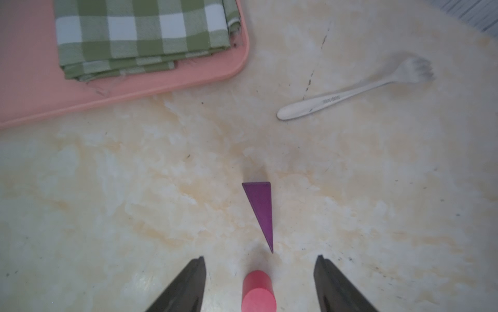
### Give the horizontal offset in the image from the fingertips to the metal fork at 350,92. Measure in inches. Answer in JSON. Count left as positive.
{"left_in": -4.1}

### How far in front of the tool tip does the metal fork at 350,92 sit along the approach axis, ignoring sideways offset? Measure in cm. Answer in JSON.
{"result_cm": 14.2}

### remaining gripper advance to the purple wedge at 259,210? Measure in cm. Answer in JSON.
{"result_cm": 5.7}

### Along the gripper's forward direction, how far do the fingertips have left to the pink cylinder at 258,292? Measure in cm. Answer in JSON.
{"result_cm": 2.3}

